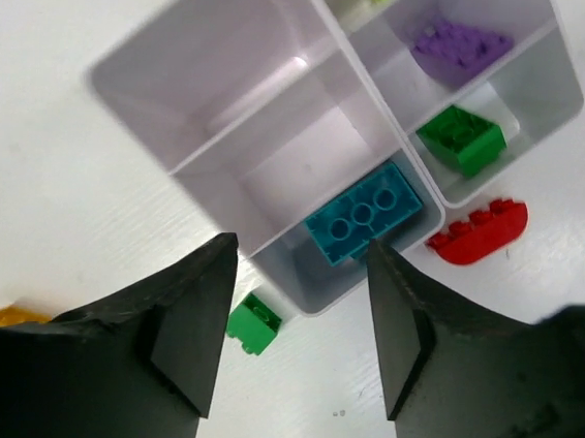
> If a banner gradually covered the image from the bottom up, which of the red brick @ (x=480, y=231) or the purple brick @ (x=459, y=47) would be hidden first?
The red brick
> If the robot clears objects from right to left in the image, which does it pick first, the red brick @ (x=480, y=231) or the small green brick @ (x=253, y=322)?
The red brick
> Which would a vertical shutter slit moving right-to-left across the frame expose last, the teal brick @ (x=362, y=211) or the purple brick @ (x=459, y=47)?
The teal brick
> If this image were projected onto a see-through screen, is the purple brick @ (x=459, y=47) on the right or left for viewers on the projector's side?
Right
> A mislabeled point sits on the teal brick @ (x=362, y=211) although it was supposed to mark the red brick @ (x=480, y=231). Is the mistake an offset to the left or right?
Left
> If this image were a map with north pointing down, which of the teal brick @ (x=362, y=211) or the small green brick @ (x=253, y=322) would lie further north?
The small green brick
